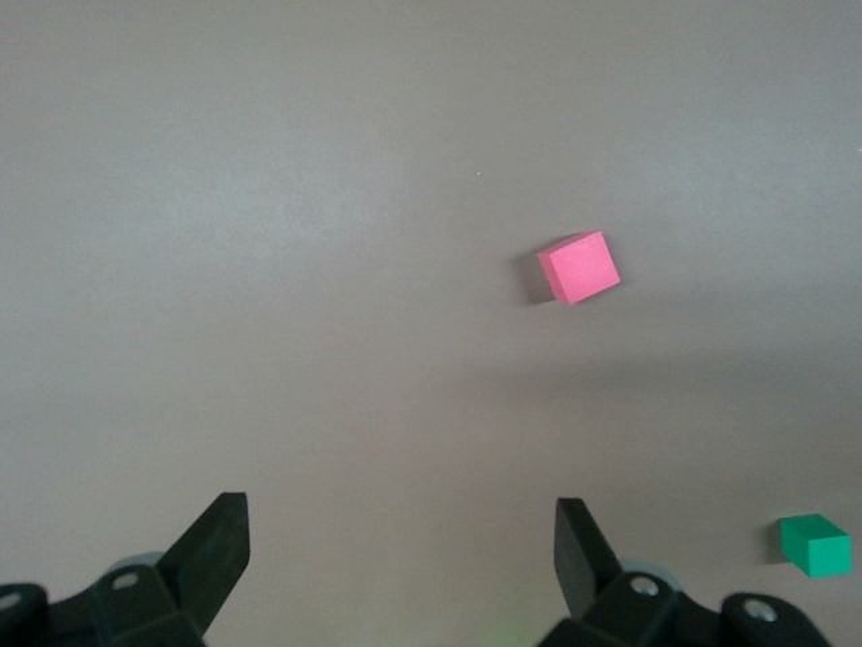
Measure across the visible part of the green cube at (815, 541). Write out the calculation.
Real size ≈ 7.1 cm
Edge pixels: (815, 515), (815, 576)
Size in the image = 576 − 515 = 61 px
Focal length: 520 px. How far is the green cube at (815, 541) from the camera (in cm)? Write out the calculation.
Distance from the camera = focal length × real size ÷ size in the image = 520 × 7.1 ÷ 61 = 60.5 cm
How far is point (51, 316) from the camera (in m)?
0.610
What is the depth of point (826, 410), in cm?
63.5
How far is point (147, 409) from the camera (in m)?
0.629
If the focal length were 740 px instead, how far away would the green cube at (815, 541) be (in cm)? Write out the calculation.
Distance from the camera = focal length × real size ÷ size in the image = 740 × 7.1 ÷ 61 = 86.1 cm
